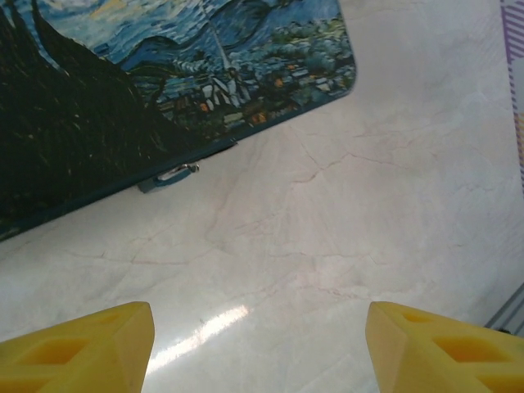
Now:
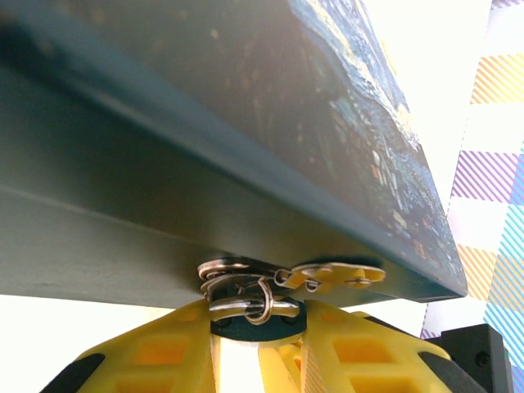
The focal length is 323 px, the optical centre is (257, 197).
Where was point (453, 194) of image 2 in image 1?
[513, 59]
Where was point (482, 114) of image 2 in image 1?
out of view
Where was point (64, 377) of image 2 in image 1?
on the gripper
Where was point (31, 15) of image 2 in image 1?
out of view
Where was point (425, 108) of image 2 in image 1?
out of view
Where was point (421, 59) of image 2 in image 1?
out of view
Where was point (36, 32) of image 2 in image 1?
out of view
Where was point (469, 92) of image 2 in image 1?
out of view
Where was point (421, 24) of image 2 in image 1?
out of view
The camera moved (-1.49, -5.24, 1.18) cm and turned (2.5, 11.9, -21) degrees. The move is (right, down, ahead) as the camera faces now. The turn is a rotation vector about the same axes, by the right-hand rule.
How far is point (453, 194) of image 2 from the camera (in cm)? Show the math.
In image 1: (513, 59)
Lens distortion: small
With the camera's turn undone = (513, 59) rotated by (-2.5, -11.9, 21) degrees = (441, 167)
Parallax in y = 167 - 194 = -27 px
Pixels from centre = 167 - 197 = -30 px
Depth = (focal length * move down - pixels from centre * move ahead) / parallax = (323 * (-5.24) - (-30) * 1.18) / (-27) = (-1692.52 - (-35.4)) / (-27) = -1657.12 / (-27) = 61.4 cm
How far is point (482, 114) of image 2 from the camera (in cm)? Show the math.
In image 1: out of view, so can't triangulate
Depth by eye ≈ 58.8 cm
